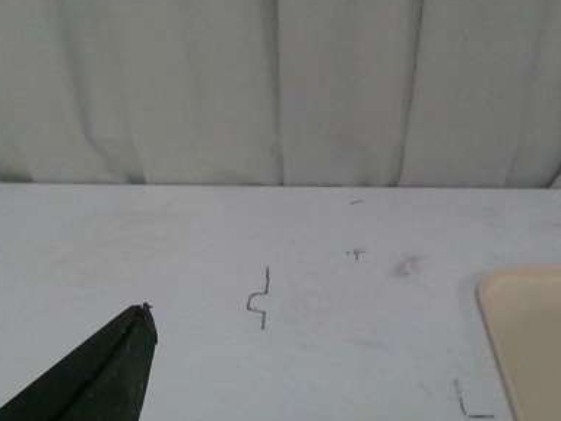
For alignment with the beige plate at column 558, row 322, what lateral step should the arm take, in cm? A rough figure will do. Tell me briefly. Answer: 17 cm right or so.
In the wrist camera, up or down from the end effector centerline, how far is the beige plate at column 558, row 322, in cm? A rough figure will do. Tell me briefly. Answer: That's 25 cm down, gripper frame.
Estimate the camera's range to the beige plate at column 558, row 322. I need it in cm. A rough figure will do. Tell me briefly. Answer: 45 cm, roughly.
